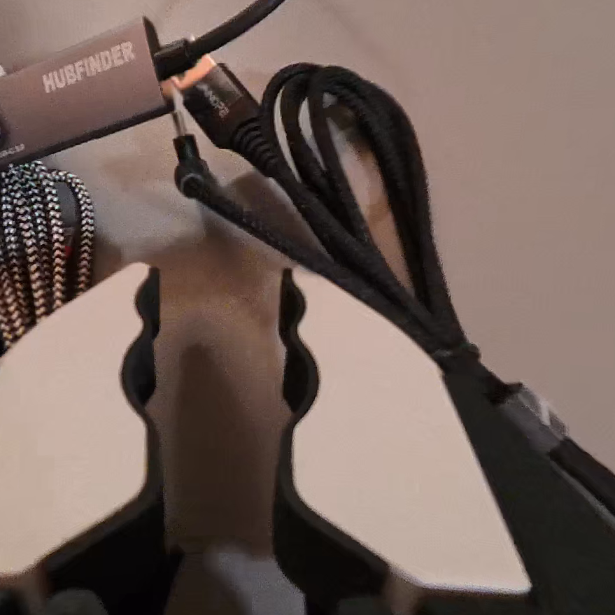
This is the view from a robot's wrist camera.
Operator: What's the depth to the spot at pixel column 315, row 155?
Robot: 16.1 cm
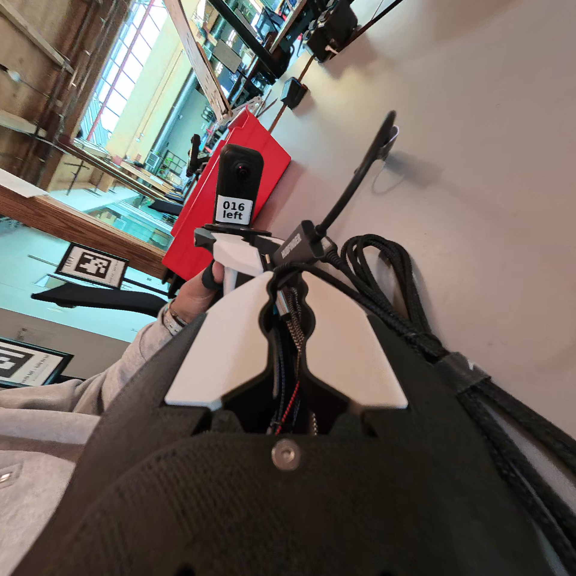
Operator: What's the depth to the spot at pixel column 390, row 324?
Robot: 12.7 cm
